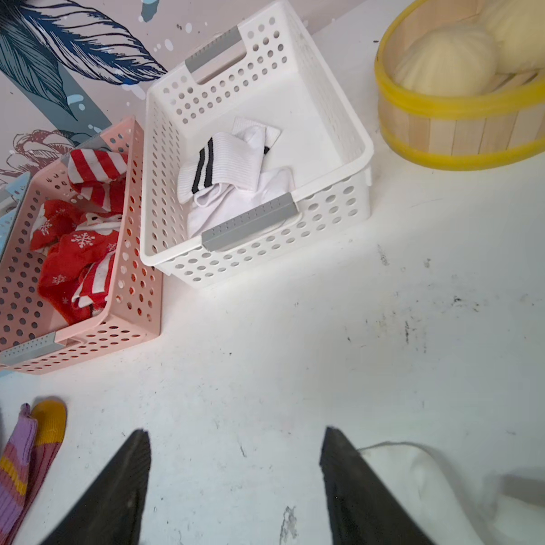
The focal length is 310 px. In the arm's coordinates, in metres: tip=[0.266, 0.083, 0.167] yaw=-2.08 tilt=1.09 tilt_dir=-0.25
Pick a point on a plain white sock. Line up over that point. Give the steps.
Plain white sock: at (433, 487)
Where the gripper would land: (332, 463)
Gap right in the image: about 0.059 m
Gap up in the image: about -0.013 m
Image right, in the arm's axes = (cos(yaw), sin(yaw)) = (cos(-2.08), sin(-2.08)) = (-0.487, -0.873)
Image up, in the arm's axes = (-sin(yaw), cos(yaw)) = (0.873, -0.487)
Move = gap right * image right + gap up * image up = 0.059 * (-0.487, -0.873) + (-0.013) * (0.873, -0.487) = (-0.040, -0.045) m
New position = tip + move = (0.266, 0.083) + (-0.040, -0.045) = (0.226, 0.038) m
Distance to move = sqrt((-0.040)^2 + (-0.045)^2) = 0.060 m
Lined up already (within 0.02 m)? 0.060 >= 0.02, so no
